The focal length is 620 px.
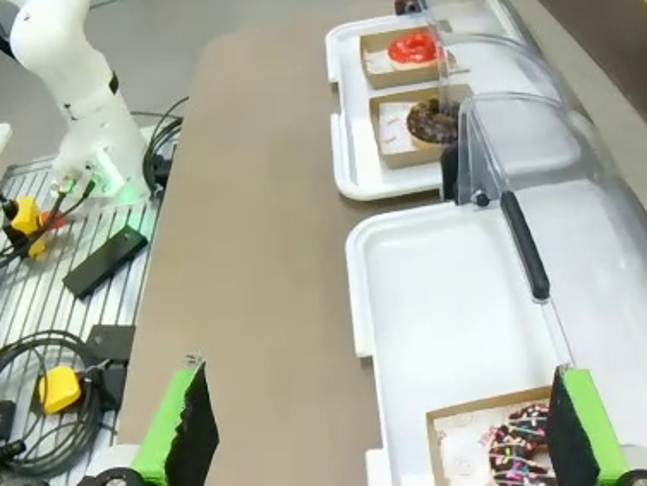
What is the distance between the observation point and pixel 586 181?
66.3 centimetres

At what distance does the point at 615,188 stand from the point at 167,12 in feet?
11.173

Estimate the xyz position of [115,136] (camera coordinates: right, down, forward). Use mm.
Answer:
(-374, -188, 1063)

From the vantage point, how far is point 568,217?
0.652 m

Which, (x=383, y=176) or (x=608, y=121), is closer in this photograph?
(x=383, y=176)

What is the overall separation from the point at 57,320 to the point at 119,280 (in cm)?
12.1

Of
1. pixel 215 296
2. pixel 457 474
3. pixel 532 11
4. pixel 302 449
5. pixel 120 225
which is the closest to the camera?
pixel 457 474

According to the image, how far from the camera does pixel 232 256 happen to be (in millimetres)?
735

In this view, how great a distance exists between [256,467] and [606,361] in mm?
335

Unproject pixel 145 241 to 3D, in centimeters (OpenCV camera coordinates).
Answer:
(-29.5, -0.2, 99.9)

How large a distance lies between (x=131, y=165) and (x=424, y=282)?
679 mm

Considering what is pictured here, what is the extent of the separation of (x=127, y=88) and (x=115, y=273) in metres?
2.188

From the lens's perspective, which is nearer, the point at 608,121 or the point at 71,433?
the point at 71,433

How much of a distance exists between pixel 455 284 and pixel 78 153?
0.748m

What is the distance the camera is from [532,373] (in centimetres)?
53.7

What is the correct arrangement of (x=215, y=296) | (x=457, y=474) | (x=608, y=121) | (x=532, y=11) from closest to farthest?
(x=457, y=474) < (x=215, y=296) < (x=608, y=121) < (x=532, y=11)

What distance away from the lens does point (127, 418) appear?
60.3 cm

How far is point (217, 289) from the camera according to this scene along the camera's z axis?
0.703 m

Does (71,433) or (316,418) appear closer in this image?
(316,418)

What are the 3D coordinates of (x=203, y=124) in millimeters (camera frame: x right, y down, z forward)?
(-190, -185, 953)

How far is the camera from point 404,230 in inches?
26.72

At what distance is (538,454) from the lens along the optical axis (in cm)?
45.1

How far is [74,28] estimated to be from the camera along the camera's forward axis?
2.966 feet
